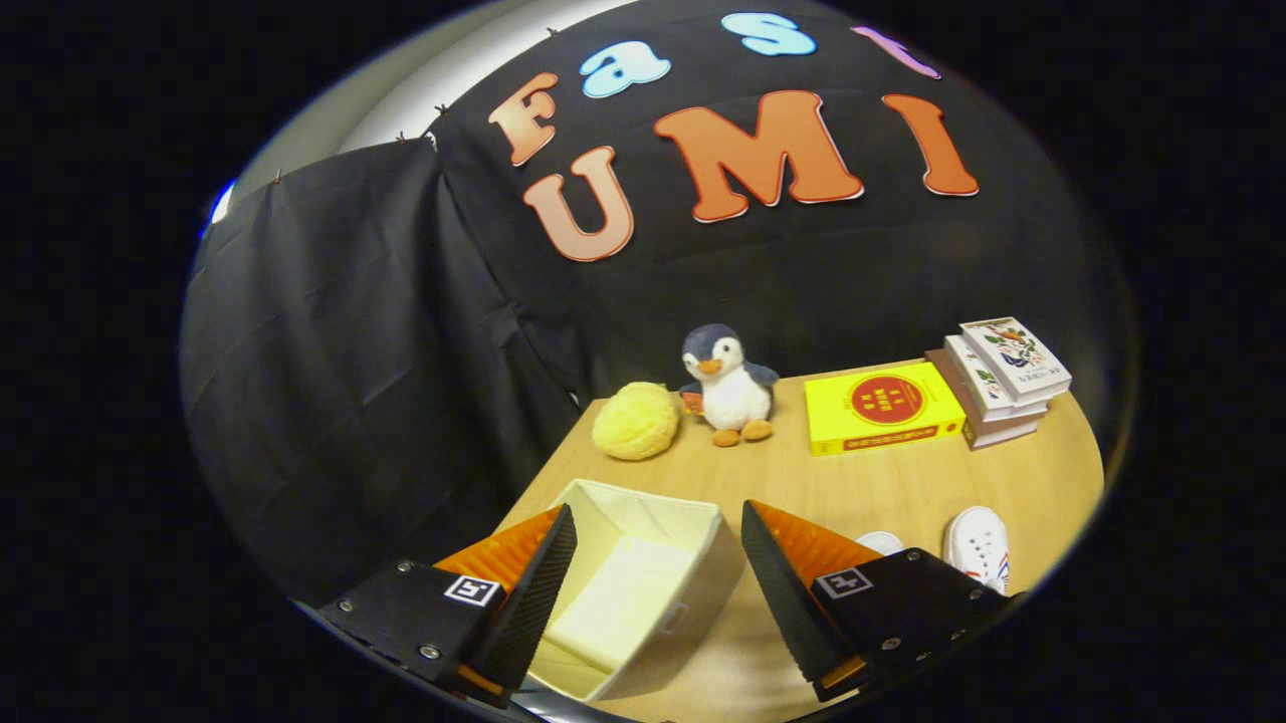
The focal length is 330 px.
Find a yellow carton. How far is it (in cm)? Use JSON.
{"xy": [881, 408], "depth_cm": 43.0}
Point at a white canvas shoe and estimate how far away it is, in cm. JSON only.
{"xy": [881, 540], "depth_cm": 27.6}
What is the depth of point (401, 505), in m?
0.669
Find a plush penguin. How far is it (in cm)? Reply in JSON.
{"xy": [734, 383], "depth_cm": 52.0}
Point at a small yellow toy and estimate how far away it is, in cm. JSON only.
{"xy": [636, 425], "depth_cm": 54.8}
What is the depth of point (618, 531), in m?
0.410
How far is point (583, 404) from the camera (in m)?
1.088
